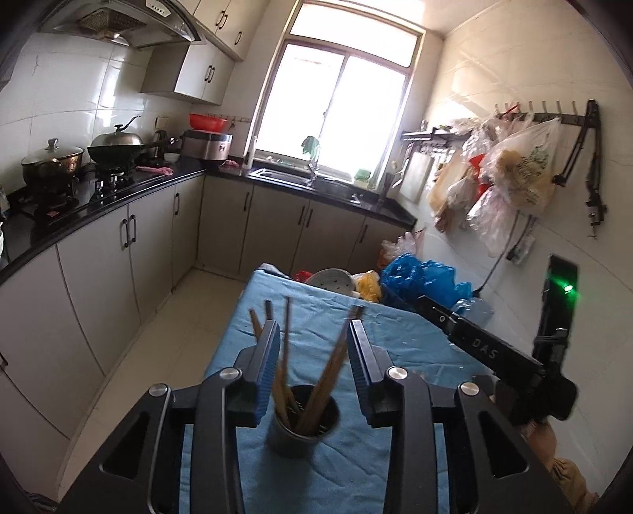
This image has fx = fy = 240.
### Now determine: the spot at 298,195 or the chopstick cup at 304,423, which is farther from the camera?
the spot at 298,195

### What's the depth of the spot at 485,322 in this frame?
0.56 m

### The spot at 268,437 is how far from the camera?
0.28 m

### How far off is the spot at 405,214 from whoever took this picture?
1.67 m

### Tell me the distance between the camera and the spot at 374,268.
1.66 m

